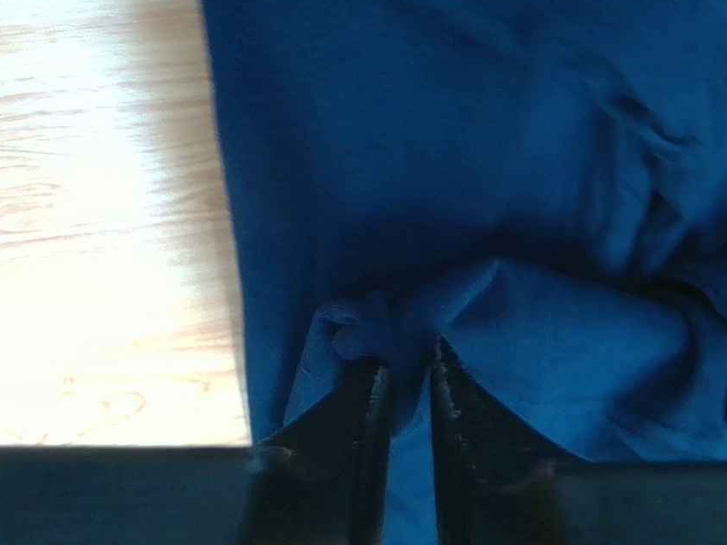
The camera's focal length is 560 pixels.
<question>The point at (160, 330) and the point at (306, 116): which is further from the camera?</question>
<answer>point at (160, 330)</answer>
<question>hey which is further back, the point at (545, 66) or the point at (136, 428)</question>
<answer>point at (136, 428)</answer>
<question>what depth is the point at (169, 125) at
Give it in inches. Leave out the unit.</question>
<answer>5.1</answer>
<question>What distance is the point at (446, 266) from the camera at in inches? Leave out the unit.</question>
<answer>6.2</answer>
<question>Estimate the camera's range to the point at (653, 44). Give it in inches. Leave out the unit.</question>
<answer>5.2</answer>
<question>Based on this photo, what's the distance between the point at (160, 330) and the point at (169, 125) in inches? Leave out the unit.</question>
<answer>2.3</answer>
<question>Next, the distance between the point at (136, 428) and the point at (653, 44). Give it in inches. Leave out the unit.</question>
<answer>7.2</answer>
